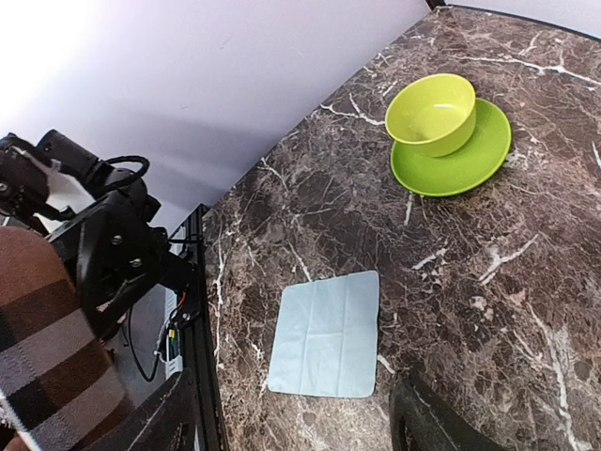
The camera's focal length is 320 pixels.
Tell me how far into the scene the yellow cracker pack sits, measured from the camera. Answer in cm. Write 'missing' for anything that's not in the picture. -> missing
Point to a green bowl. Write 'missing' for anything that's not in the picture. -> 432,112
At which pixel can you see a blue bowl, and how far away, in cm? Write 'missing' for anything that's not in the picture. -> missing
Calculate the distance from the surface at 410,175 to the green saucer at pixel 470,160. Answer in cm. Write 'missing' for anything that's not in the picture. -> around 7 centimeters
